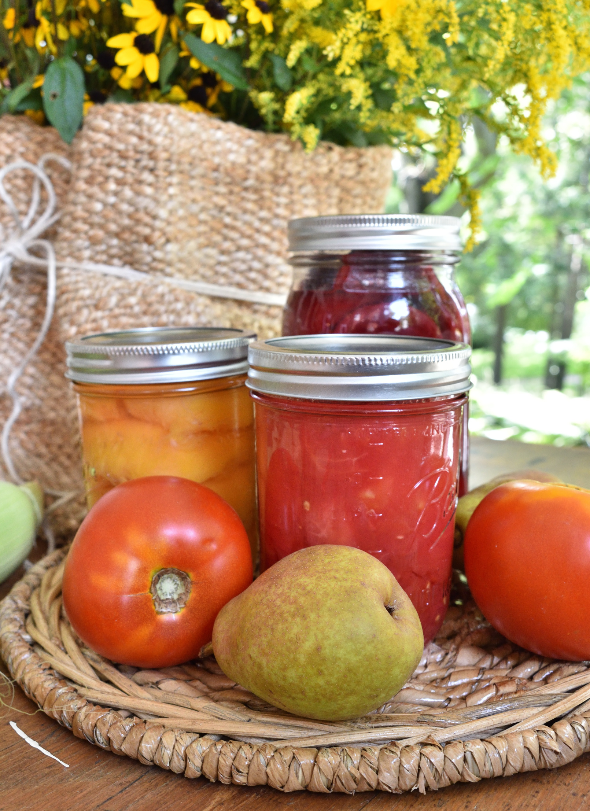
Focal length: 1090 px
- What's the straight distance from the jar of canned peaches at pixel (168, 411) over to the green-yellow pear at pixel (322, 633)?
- The distance is about 15.6 centimeters.
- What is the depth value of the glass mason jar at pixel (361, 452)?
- 42.9 centimeters, roughly.
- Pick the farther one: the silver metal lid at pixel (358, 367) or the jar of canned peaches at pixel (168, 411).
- the jar of canned peaches
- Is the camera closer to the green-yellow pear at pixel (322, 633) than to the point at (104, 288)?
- Yes.
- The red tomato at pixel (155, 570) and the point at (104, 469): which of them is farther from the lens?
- Looks like the point at (104, 469).
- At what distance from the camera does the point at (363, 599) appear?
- It's 38.8 centimeters away.
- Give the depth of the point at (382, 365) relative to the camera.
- 42.3 centimeters.
